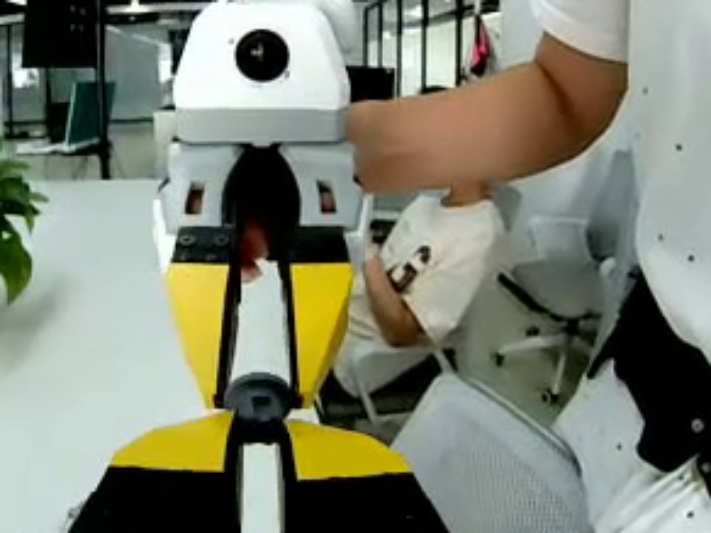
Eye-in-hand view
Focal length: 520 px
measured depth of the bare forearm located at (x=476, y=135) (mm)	334
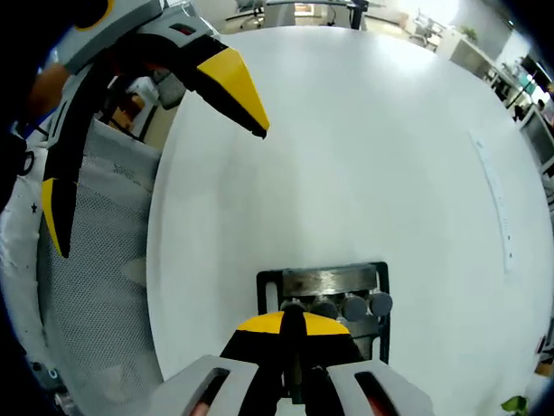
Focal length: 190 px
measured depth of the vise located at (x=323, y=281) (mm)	141
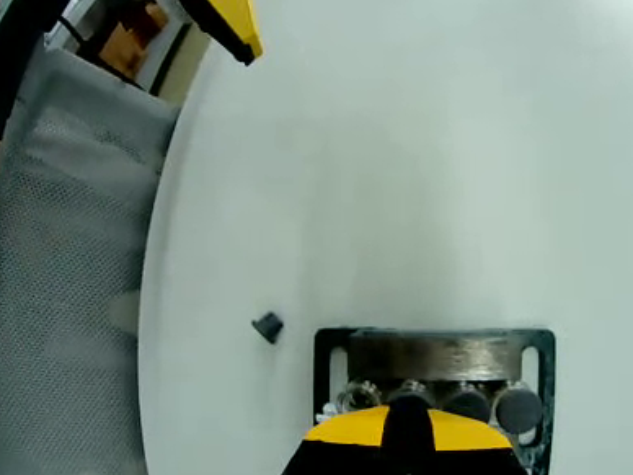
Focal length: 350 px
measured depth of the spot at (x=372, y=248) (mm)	206
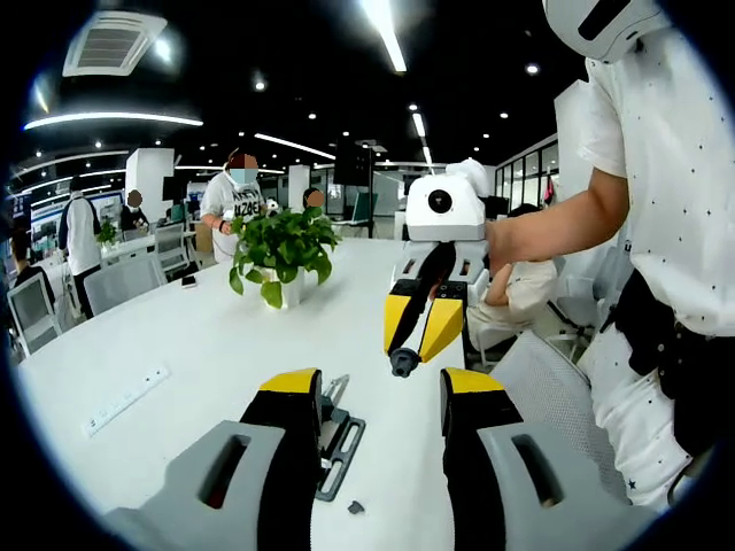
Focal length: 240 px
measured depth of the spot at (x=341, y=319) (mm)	651
